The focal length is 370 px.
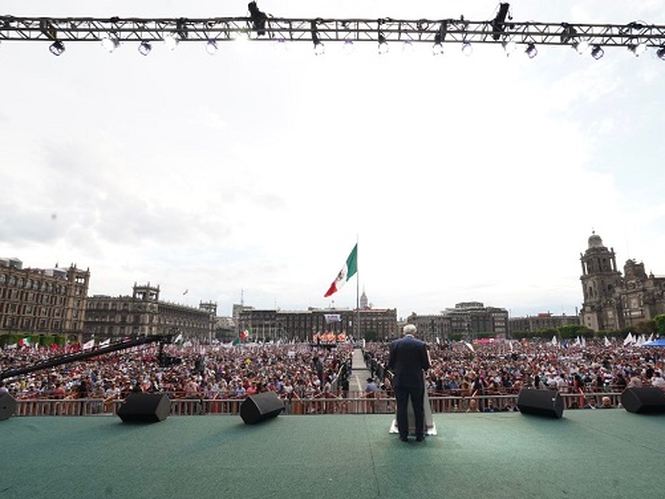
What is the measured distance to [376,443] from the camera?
5.40 m

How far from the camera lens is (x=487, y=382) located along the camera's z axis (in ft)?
48.7

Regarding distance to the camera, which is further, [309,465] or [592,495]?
[309,465]

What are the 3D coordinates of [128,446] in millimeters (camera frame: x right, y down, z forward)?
(-2946, 2870, 5670)

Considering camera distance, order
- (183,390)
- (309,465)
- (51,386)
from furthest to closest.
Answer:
(51,386)
(183,390)
(309,465)

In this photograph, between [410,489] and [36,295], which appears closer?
[410,489]

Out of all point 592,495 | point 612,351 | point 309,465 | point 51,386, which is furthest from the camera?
point 612,351

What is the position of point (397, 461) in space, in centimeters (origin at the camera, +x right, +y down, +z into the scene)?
(82, 263, 461)

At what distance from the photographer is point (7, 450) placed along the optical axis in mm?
5600

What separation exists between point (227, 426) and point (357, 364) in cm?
4409

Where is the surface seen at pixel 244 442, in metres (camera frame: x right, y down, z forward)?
(-1.29, 2.91, 5.75)

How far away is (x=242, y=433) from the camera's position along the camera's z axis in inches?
251

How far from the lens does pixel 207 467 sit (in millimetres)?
4636

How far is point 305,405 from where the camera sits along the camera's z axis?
459 inches

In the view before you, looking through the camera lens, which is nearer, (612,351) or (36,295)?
(612,351)

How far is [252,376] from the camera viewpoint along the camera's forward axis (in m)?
19.7

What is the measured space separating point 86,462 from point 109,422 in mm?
2870

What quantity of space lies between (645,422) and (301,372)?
1662 centimetres

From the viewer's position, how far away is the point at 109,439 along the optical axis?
6.07 meters

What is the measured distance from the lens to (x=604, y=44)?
10934 millimetres

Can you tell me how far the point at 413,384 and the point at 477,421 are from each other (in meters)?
2.43

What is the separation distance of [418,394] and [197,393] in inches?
367

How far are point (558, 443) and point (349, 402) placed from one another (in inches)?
212
